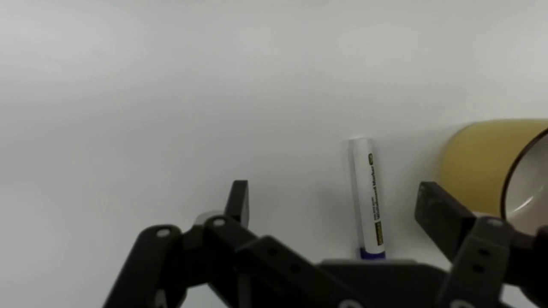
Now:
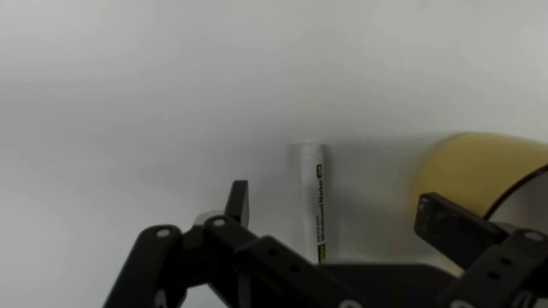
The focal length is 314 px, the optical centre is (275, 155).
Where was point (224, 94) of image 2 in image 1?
[286, 106]
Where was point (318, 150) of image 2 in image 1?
[366, 144]
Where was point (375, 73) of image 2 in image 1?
[405, 77]
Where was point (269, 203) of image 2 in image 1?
[328, 193]
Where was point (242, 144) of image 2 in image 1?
[303, 145]
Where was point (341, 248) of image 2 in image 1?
[393, 226]
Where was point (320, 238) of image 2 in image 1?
[376, 217]
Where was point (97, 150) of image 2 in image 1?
[183, 162]
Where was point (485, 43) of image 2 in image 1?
[488, 46]
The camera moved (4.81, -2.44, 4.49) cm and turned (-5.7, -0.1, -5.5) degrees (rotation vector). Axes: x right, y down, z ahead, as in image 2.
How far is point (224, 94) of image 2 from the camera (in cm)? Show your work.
Same point in image 1: (286, 106)
Lens distortion: small
With the camera's turn undone = (286, 106) rotated by (5.7, 0.1, 5.5) degrees = (293, 75)
Shift in x = 293 - 224 = 69 px
Pixels from centre = 293 - 275 = 18 px
Depth = (focal length · move right - pixels from centre · move ahead) / shift = (314 · 4.81 - 18 · 4.49) / 69 = (1510.34 - 80.82) / 69 = 1429.52 / 69 = 20.7 cm
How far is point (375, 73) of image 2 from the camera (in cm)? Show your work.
Same point in image 1: (405, 77)
Lens distortion: small
With the camera's turn undone = (405, 77) rotated by (5.7, 0.1, 5.5) degrees = (418, 56)
Shift in x = 418 - 375 = 43 px
Pixels from centre = 418 - 275 = 143 px
Depth = (focal length · move right - pixels from centre · move ahead) / shift = (314 · 4.81 - 143 · 4.49) / 43 = (1510.34 - 642.07) / 43 = 868.27 / 43 = 20.2 cm
